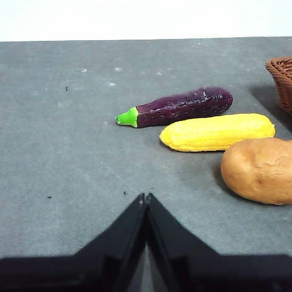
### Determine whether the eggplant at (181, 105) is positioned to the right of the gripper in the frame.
Yep

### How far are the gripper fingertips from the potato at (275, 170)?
15.4 cm

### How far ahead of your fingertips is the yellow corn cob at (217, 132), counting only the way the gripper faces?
18.9 cm

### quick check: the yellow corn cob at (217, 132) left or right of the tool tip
Right

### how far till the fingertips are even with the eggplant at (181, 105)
25.5 cm

